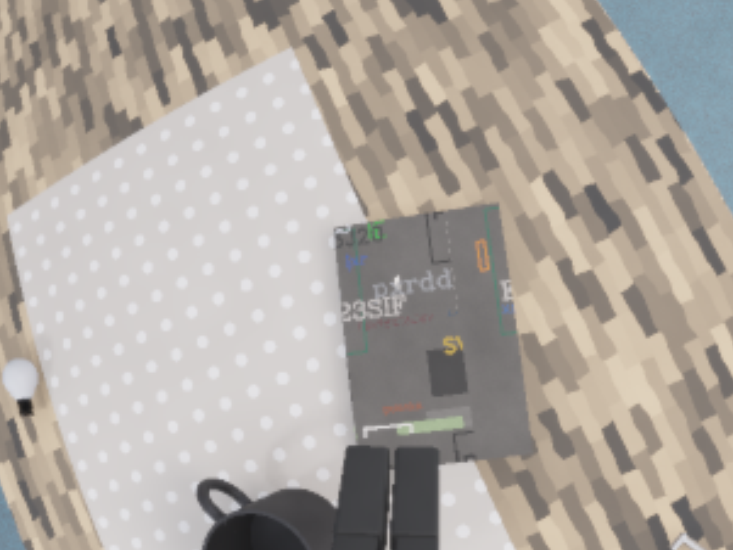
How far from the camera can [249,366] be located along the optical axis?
20.73 inches

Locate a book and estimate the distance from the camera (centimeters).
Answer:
(432, 334), 48.6 centimeters

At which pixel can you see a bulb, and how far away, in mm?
(20, 383), 544 mm

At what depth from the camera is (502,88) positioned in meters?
0.514

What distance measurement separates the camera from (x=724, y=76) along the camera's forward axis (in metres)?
1.336

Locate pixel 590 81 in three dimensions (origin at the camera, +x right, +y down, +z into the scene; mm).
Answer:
(188, -165, 498)

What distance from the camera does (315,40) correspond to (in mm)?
561

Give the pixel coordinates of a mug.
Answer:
[264,536]

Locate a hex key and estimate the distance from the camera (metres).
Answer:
(692, 546), 0.420 metres

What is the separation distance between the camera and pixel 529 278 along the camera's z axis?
48.6 cm

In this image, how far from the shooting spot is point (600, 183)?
484 mm

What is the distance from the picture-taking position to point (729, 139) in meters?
1.313

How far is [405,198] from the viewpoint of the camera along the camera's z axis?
51.8cm

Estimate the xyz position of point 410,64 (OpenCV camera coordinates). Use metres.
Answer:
(0.037, -0.185, 0.536)
